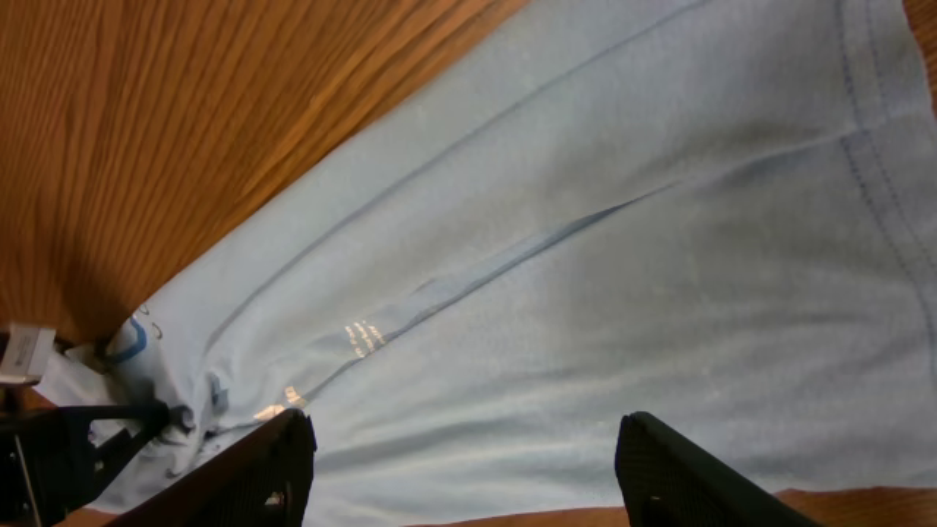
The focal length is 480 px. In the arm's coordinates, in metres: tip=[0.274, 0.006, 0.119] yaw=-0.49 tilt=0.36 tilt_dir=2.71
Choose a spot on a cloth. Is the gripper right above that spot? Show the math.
Cloth: at (617, 234)
Where the gripper would land: (571, 223)
Gap right in the picture ≈ 0.019 m
Gap up in the picture ≈ -0.002 m
Picture right, in the arm's axes = (cos(yaw), sin(yaw)) = (cos(-0.49), sin(-0.49)) = (0.882, -0.471)
Picture up, in the arm's axes = (-sin(yaw), cos(yaw)) = (0.471, 0.882)
Move = gap right × picture right + gap up × picture up = 0.019 × (0.882, -0.471) + (-0.002) × (0.471, 0.882) = (0.016, -0.011) m
New position = tip + move = (0.274, 0.006) + (0.016, -0.011) = (0.290, -0.005) m
Distance to move = √(0.016² + (-0.011)²) = 0.019 m
Lined up (within 0.02 m)? 0.019 < 0.02, so yes
